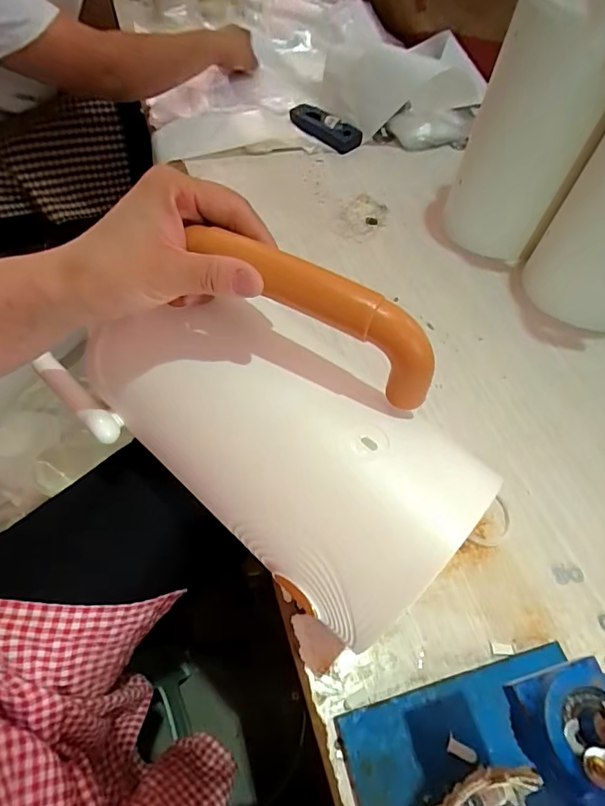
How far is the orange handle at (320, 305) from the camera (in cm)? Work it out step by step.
Endpoints: (190, 225), (424, 401)
Real size ≈ 16.5 cm
Apparent size = √((424 - 190)² + (401 - 225)²) = 293 px
Focal length ≈ 460 px
Distance = focal length × real size / apparent size = 460 × 16.5 / 293 = 25.9 cm
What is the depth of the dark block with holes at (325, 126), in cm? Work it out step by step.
Endpoints: (293, 108), (358, 147)
Real size ≈ 12.8 cm
Apparent size = √((358 - 293)² + (147 - 108)²) = 76 px
Distance = focal length × real size / apparent size = 460 × 12.8 / 76 = 77.5 cm
